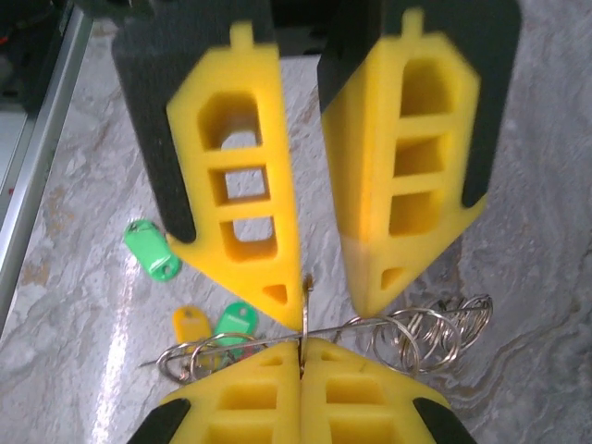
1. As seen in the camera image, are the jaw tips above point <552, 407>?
Yes.
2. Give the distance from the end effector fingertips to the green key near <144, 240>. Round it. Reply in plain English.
About 19cm straight-line.
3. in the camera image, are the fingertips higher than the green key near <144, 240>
No.
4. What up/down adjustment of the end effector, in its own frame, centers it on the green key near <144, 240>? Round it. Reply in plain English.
Go 4cm down.
